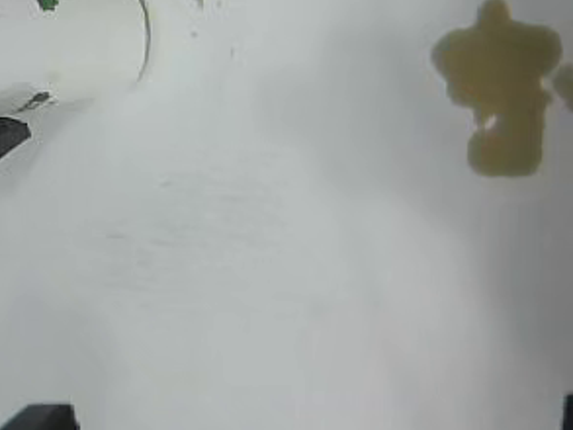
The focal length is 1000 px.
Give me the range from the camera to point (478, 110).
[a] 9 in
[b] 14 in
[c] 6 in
[b] 14 in
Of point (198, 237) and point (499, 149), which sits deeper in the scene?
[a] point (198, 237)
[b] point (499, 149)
[a] point (198, 237)
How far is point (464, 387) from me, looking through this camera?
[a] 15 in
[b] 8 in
[a] 15 in
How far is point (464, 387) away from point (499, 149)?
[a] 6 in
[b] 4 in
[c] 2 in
[b] 4 in
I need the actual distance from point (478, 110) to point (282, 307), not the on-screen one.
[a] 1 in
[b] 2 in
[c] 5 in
[c] 5 in
